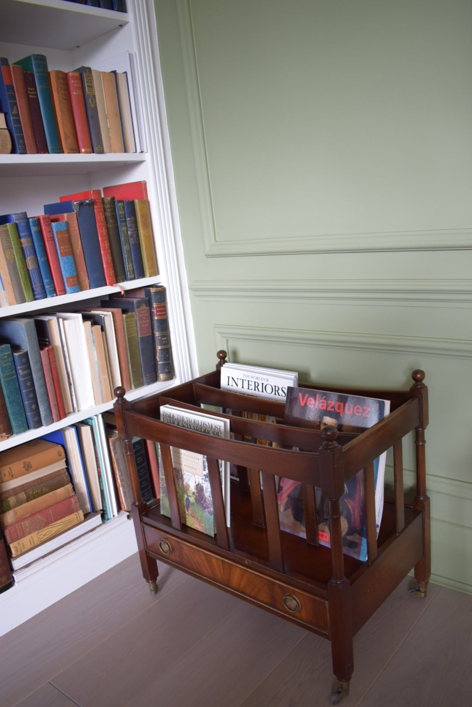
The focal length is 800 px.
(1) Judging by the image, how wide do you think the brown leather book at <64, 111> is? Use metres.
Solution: Around 0.034 metres.
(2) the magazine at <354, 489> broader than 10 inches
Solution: No.
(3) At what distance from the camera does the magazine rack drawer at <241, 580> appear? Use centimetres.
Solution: Around 154.3 centimetres.
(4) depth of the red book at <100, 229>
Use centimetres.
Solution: Around 179.4 centimetres.
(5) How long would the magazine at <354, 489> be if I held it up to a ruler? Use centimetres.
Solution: Around 31.1 centimetres.
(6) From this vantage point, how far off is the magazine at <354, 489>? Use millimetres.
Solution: Around 1498 millimetres.
